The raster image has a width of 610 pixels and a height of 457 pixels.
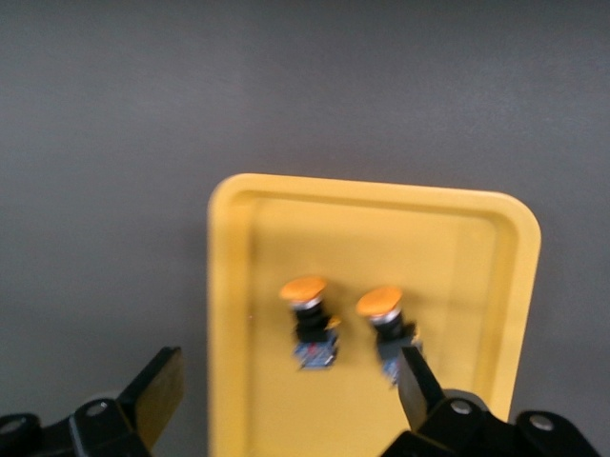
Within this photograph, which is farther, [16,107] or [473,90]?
[16,107]

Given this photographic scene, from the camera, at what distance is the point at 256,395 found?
0.386 meters

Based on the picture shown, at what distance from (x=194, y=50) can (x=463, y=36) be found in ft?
0.768

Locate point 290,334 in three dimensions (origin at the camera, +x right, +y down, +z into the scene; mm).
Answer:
(-17, 103, 364)

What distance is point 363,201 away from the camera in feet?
1.043

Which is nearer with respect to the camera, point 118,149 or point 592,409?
point 592,409

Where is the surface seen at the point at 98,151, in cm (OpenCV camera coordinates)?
(-22.3, -8.3, 39.0)

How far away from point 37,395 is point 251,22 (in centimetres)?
53.1

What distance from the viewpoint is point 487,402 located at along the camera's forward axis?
0.999 feet

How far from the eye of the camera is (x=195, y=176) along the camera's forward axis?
0.364m

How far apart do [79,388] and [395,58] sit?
520mm

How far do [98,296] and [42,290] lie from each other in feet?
0.281

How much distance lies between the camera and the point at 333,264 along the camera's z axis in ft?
1.114

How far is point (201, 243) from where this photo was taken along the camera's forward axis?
0.375 m

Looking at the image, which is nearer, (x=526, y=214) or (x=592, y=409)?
(x=526, y=214)

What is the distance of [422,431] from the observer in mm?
94

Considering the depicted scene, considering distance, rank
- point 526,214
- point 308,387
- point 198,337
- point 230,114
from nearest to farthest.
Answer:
1. point 526,214
2. point 230,114
3. point 308,387
4. point 198,337

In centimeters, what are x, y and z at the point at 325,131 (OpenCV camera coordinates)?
(1.6, -8.6, 32.2)

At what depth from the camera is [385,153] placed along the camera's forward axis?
12.29 inches

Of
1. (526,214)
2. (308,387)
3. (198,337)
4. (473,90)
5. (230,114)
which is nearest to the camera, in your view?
(526,214)

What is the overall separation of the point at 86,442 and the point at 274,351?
0.289 metres

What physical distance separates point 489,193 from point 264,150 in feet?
0.633

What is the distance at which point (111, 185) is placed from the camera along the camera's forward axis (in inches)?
15.47
